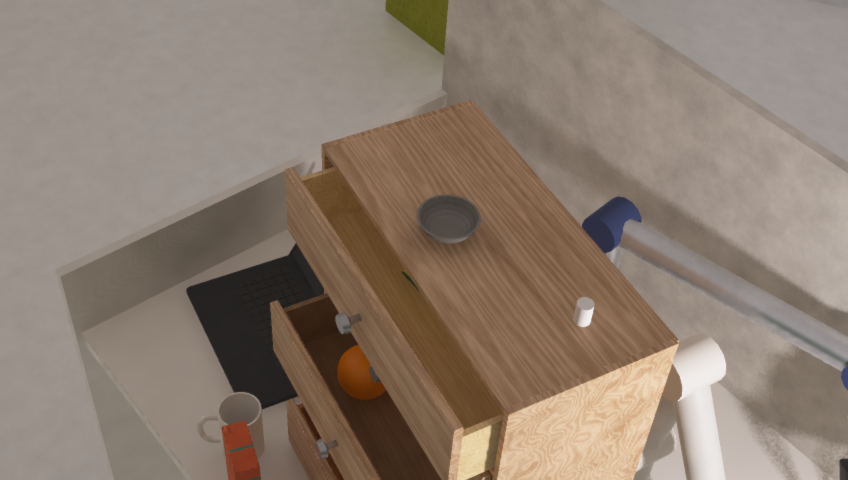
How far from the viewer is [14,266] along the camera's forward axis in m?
3.387

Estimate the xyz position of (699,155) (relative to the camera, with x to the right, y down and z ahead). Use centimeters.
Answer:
(45.3, -13.9, 185.4)

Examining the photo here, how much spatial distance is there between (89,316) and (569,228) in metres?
1.034

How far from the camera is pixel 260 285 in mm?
2162

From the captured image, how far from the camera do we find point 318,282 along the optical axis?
2.143 m

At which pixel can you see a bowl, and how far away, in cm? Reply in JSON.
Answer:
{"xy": [448, 218], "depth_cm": 141.9}

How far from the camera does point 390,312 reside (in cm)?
147.2

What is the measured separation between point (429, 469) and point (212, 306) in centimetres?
68.9

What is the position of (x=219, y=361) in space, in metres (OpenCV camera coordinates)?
(-0.370, 0.220, 2.039)

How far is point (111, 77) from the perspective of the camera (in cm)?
404.5

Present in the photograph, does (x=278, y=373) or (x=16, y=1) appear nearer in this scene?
(x=278, y=373)

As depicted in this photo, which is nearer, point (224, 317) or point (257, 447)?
point (257, 447)

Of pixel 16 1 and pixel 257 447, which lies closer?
pixel 257 447

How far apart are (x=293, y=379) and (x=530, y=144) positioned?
0.780 m

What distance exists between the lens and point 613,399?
131.4cm

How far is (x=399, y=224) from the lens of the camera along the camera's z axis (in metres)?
1.412

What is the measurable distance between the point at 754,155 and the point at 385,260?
0.630 m

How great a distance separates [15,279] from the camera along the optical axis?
3.351 m
